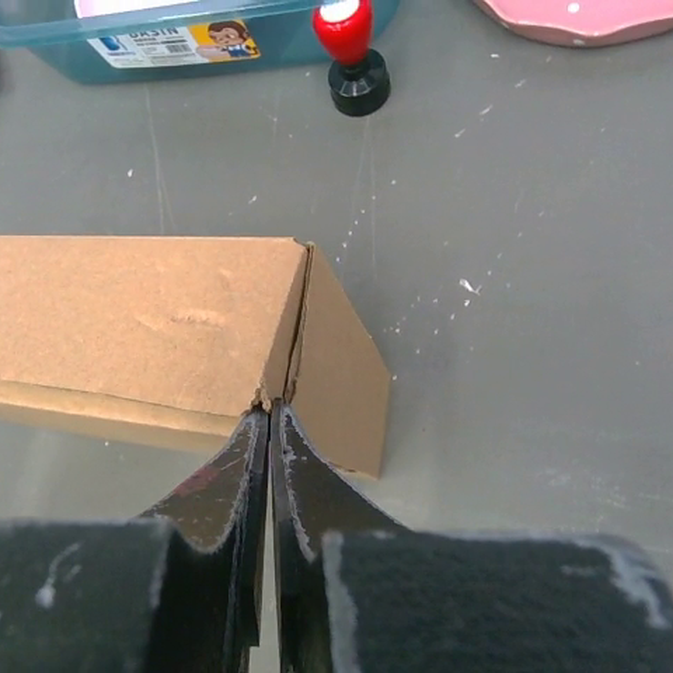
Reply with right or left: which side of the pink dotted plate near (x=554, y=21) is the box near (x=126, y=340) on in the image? left
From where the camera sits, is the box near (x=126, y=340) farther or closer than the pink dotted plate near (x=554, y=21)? closer
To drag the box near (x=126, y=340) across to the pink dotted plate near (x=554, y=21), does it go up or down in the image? up
